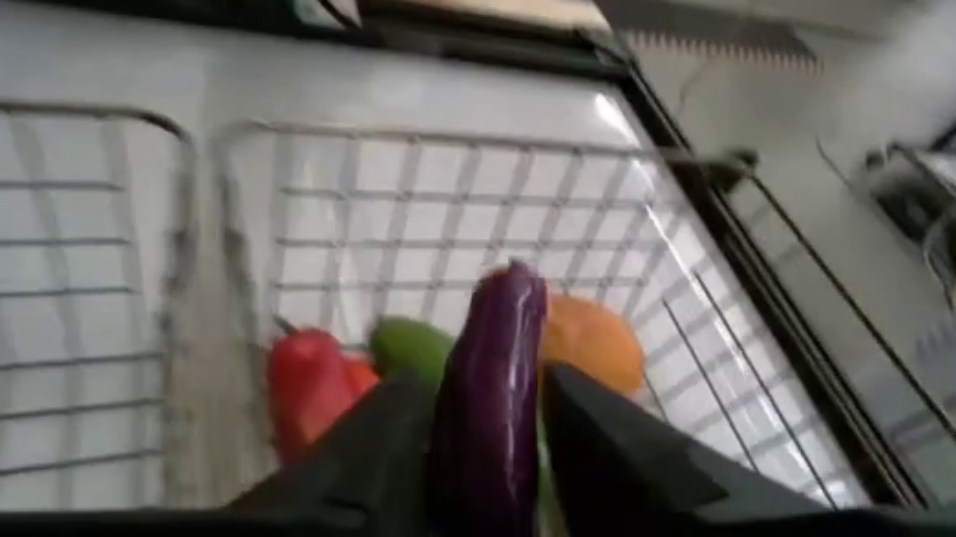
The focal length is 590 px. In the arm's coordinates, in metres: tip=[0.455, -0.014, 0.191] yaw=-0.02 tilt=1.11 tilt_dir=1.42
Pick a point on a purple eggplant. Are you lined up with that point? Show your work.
Purple eggplant: pixel (494, 393)
Going straight down, the gripper lands at: (486, 388)
Error right in the image ≈ -0.005 m
Error up in the image ≈ -0.012 m
Image right, in the arm's axes = (cos(yaw), sin(yaw)) = (cos(-0.02), sin(-0.02)) = (1.000, -0.020)
Image up, in the arm's axes = (-sin(yaw), cos(yaw)) = (0.020, 1.000)
Move = error right × image right + error up × image up = -0.005 × (1.000, -0.020) + (-0.012) × (0.020, 1.000) = (-0.005, -0.012) m
New position = tip + move = (0.455, -0.014) + (-0.005, -0.012) = (0.450, -0.026) m
Length of the move = √((-0.005)² + (-0.012)²) = 0.013 m
Lined up (within 0.02 m)? 0.013 < 0.02, so yes
